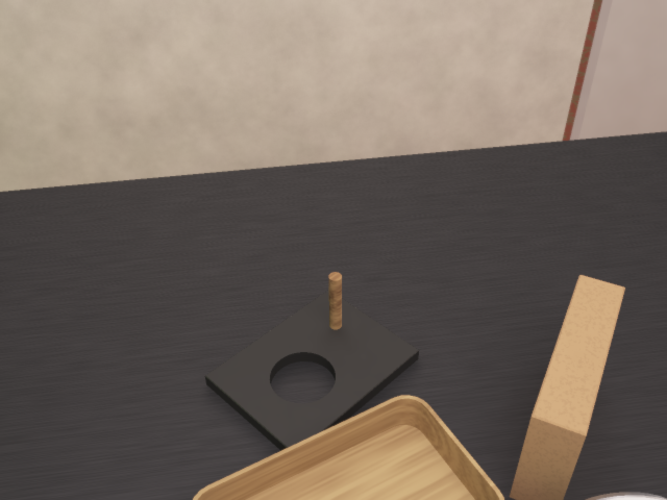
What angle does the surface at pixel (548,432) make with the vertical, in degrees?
About 0 deg.
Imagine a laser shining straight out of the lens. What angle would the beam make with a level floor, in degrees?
About 40 deg.
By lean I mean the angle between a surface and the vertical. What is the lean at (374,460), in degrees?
About 90 deg.
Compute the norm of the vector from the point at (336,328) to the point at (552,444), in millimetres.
About 162 millimeters.
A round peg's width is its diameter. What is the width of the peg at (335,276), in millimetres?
About 8 millimeters.
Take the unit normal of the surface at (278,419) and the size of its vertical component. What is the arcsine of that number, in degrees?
About 90 deg.
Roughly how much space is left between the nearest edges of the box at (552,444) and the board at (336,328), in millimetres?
About 76 millimeters.
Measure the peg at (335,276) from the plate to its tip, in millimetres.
About 42 millimeters.
